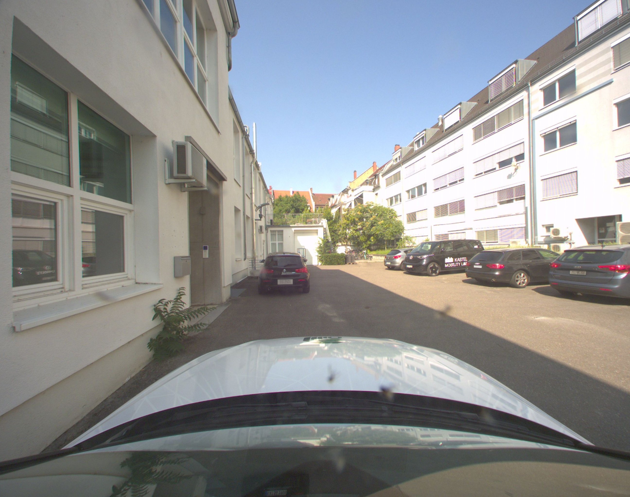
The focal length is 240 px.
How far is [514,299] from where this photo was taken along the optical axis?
6574mm

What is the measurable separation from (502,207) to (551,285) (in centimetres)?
1488

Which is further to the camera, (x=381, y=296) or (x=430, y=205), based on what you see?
(x=430, y=205)

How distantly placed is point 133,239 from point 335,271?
41.8 ft

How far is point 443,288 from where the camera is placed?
8.54 metres

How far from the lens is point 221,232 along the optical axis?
6.71m

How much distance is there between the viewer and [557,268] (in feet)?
22.0

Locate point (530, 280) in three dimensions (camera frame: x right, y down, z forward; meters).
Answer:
(7.59, 1.19, 8.47)

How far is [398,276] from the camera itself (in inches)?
490

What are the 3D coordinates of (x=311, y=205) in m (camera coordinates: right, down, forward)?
(-2.31, -11.95, 68.55)

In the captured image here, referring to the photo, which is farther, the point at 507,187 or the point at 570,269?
the point at 507,187

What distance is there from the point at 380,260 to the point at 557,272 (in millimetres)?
18510

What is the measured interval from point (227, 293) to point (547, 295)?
955 centimetres

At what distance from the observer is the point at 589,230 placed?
1460cm

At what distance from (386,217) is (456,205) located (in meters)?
7.92

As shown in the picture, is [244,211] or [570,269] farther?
[244,211]

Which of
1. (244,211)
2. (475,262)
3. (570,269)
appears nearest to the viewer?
(570,269)

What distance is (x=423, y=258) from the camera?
40.7ft

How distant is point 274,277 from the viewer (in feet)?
24.8

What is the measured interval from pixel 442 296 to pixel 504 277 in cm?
307

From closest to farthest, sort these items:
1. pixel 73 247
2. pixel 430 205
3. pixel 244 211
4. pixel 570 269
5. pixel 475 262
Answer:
pixel 73 247 → pixel 570 269 → pixel 475 262 → pixel 244 211 → pixel 430 205

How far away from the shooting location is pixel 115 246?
3.35 metres

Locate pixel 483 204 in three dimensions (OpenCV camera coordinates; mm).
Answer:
(14201, -3604, 20380)
